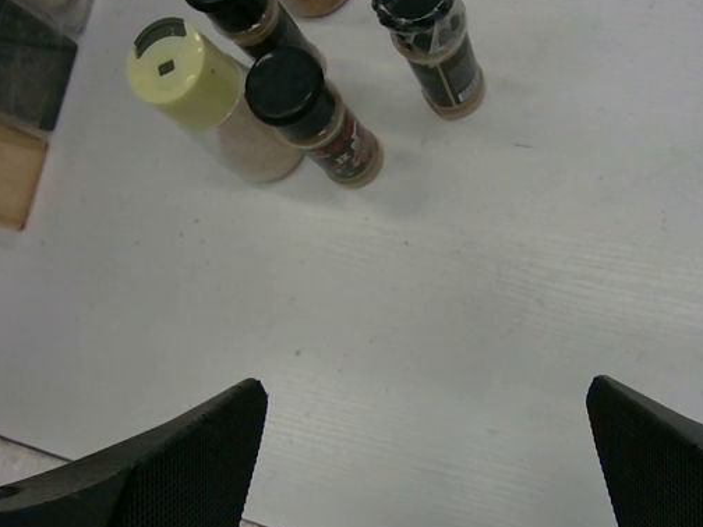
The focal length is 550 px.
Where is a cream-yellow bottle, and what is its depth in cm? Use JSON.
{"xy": [180, 73], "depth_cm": 27.1}
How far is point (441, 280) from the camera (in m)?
0.34
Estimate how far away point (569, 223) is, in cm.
32.6
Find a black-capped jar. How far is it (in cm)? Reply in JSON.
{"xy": [289, 94], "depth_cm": 25.8}
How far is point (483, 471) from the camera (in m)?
0.32
